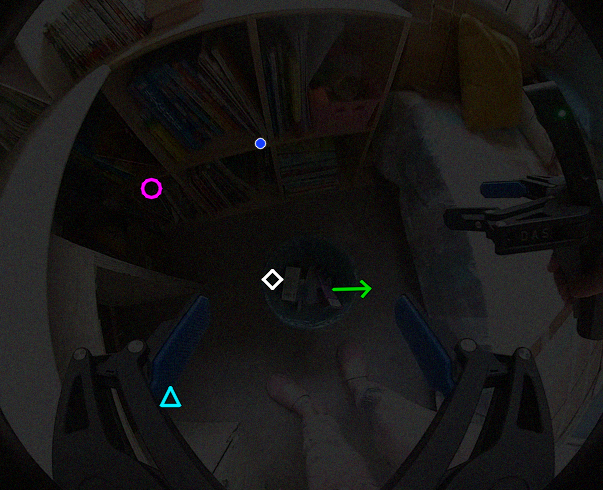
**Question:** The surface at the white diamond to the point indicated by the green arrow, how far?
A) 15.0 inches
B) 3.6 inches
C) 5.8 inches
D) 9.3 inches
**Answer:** A

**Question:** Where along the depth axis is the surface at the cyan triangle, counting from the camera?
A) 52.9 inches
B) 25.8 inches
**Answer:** B

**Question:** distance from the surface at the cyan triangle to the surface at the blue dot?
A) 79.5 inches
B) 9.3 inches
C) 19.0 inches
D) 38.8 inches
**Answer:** D

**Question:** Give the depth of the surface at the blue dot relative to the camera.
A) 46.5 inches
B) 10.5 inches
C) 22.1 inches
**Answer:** C

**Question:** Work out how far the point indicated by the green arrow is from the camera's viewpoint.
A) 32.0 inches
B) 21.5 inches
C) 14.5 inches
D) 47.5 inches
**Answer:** A

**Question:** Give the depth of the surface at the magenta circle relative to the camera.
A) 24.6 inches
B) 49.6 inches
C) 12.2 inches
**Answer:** A

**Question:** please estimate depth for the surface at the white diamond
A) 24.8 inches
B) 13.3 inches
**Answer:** A

